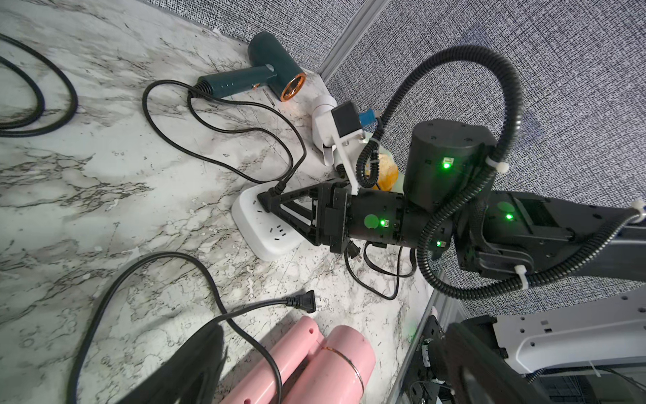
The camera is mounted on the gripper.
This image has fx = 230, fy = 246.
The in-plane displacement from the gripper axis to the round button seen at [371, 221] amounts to 4.0 centimeters to the right and 2.2 centimeters down.
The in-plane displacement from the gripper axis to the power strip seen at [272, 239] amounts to 7.3 centimeters to the left and 7.9 centimeters down.
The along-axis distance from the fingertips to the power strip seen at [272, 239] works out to 17.9 centimeters.
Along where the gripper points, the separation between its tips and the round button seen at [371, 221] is 12.5 centimeters.
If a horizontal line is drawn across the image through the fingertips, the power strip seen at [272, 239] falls above it.
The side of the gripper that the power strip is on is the left.
